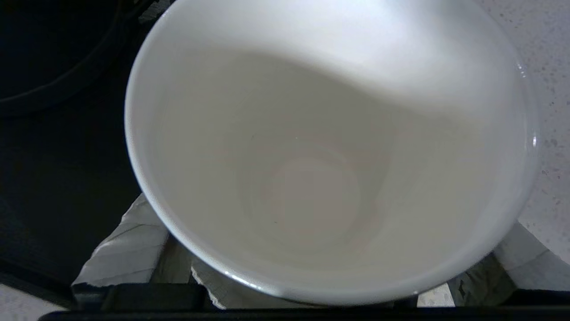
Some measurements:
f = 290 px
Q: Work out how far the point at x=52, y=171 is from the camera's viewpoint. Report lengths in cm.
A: 15 cm
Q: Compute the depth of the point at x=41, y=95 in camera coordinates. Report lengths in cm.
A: 16 cm
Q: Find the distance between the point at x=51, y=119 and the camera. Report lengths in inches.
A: 6 in
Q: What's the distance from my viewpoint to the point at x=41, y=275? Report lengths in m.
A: 0.13 m
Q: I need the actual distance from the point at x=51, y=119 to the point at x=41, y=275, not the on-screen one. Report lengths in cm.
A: 8 cm
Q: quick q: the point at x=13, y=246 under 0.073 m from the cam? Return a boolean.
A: false
